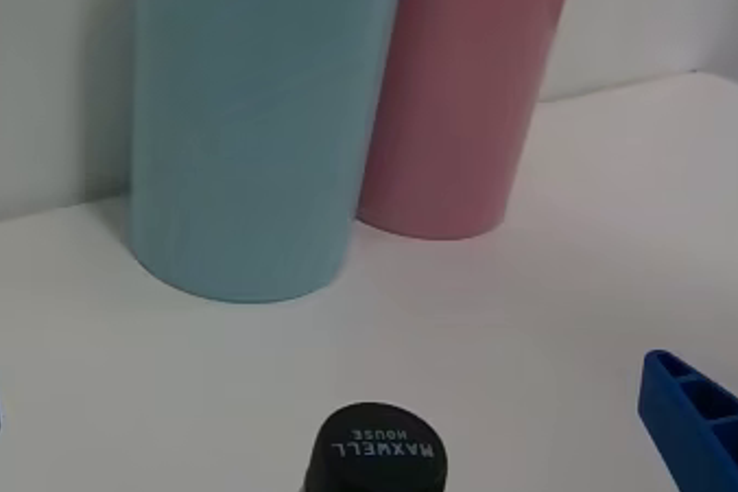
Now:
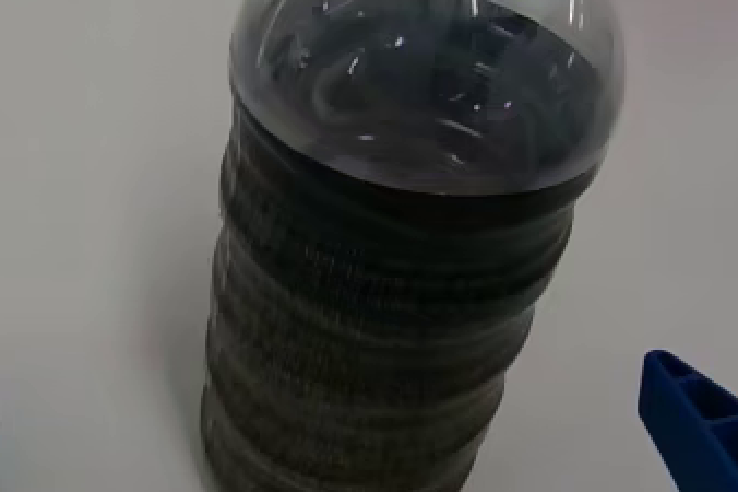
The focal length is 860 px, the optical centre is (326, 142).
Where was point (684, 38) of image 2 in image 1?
[459, 332]
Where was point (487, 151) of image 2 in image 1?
out of view
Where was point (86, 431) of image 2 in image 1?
out of view
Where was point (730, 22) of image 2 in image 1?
[489, 306]
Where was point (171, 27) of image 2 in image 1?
[30, 428]
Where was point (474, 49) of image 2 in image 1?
out of view
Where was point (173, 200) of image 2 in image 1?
out of view
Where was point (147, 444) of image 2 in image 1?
out of view
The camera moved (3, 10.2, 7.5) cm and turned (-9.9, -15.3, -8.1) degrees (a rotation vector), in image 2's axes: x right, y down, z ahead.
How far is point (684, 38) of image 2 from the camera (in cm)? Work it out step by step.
Same point in image 1: (459, 332)
Lens distortion: small
Corrected for the turn = (459, 332) rotated by (9.9, 15.3, 8.1) degrees = (683, 223)
Parallax in y = 223 - 38 = 185 px
Pixels from centre = 223 - 142 = 81 px
Depth = (focal length * move down - pixels from centre * move ahead) / parallax = (860 * 10.2 - 81 * 7.5) / 185 = (8772 - 607.5) / 185 = 8164.5 / 185 = 44.1 cm
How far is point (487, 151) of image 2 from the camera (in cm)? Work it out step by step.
Same point in image 1: out of view, so can't triangulate
Depth by eye ≈ 12.5 cm
